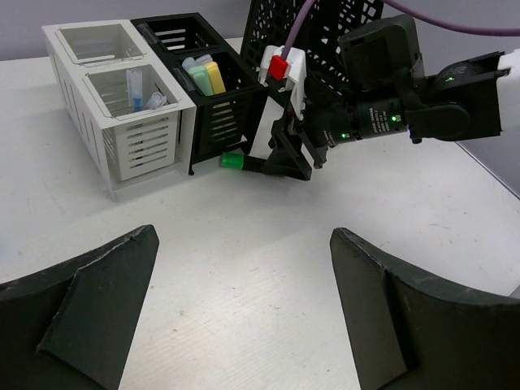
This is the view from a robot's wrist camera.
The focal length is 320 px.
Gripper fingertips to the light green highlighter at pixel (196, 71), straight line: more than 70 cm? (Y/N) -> N
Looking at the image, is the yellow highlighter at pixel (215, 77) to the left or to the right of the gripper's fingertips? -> left
